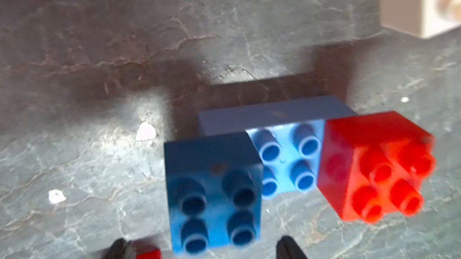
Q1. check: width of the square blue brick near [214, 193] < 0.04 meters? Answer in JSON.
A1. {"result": true}

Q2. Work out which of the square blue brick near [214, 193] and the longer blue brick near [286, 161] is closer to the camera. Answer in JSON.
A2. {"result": "square blue brick"}

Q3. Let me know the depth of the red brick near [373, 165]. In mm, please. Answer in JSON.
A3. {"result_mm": 100}

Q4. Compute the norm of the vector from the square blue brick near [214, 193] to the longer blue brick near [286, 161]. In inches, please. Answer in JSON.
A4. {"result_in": 1.6}

